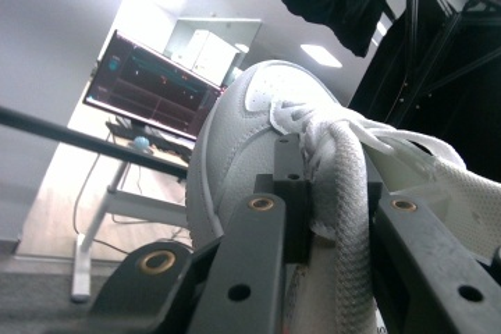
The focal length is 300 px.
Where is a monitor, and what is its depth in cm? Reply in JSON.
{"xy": [146, 89], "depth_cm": 147.4}
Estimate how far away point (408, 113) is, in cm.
152.1
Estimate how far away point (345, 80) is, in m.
4.282
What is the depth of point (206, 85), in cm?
168.3
